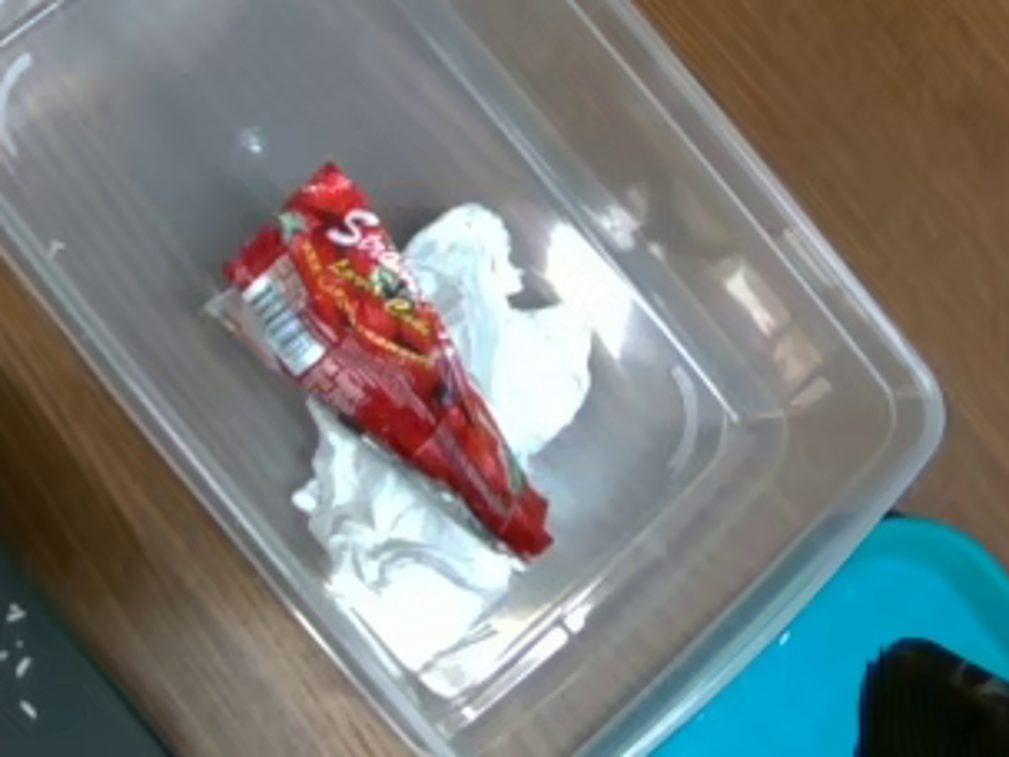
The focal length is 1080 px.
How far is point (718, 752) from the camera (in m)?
0.398
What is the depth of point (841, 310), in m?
0.328
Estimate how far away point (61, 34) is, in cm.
40.2
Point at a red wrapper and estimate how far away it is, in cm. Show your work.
Location: (330, 313)
Edge pixels: (266, 226), (545, 505)
Size in the image = sqrt((545 - 266)**2 + (505 - 226)**2) = 395 px
Physical size ~ 12.4 cm
Depth = focal length * physical size / size in the image = 1080 * 12.4 / 395 = 33.9 cm
